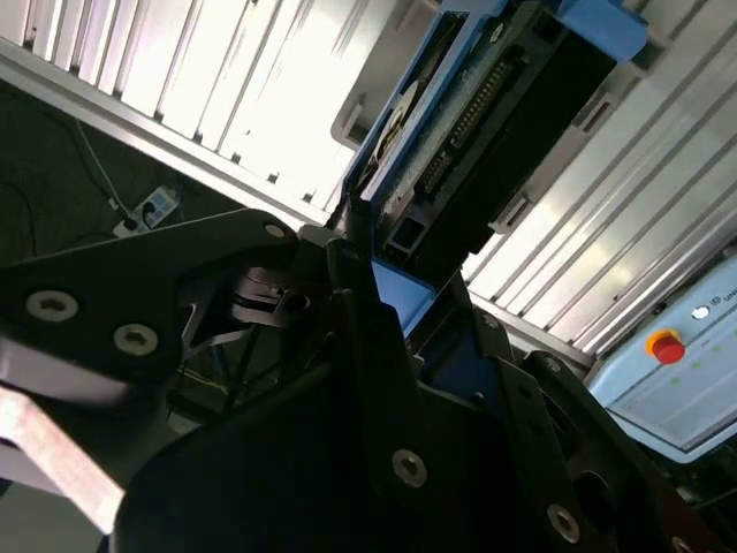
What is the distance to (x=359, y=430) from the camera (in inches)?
2.63

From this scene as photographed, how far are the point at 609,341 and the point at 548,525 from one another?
0.55m

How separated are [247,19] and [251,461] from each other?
415 millimetres

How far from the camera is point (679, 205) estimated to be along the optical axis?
461 millimetres

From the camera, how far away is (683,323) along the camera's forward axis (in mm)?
486

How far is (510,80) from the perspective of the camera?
108mm

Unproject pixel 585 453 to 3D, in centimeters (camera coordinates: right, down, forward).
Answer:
(4.8, 3.9, 9.9)

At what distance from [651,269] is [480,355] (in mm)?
484

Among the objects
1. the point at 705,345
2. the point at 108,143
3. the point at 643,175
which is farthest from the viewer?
the point at 108,143

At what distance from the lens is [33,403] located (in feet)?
0.20

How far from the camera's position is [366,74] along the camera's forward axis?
40.0 cm

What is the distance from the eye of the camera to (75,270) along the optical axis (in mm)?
73

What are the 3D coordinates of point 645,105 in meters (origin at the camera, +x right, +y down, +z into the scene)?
(0.255, -0.155, 0.413)

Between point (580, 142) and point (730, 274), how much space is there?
0.21m

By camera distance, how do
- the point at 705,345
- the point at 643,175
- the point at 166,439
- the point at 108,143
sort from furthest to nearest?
the point at 108,143
the point at 705,345
the point at 643,175
the point at 166,439

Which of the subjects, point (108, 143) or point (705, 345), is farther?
point (108, 143)

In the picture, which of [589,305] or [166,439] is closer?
[166,439]

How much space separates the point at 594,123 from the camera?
15.47 inches

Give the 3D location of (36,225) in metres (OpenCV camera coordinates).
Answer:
(-1.015, -0.151, 1.390)

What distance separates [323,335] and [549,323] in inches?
19.79

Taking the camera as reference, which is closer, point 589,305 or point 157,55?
point 157,55

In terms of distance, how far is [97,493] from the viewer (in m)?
0.06
